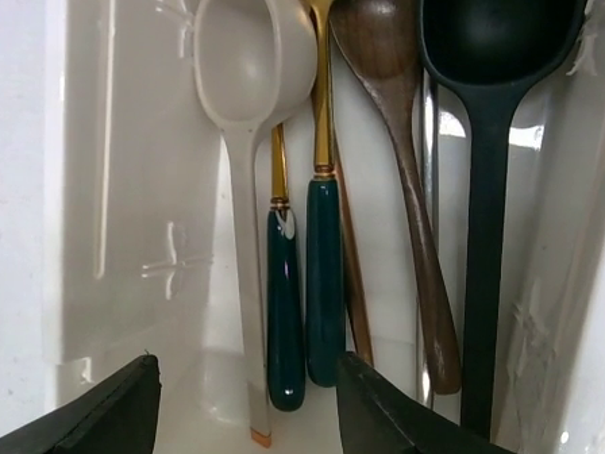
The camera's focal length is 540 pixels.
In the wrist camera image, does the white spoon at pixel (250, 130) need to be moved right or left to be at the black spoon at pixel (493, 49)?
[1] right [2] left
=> 1
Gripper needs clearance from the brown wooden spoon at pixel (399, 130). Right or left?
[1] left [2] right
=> 1
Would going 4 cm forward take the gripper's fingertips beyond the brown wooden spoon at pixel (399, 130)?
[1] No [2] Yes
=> 1
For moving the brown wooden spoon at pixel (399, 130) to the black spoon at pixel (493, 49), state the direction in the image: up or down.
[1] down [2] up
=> 2
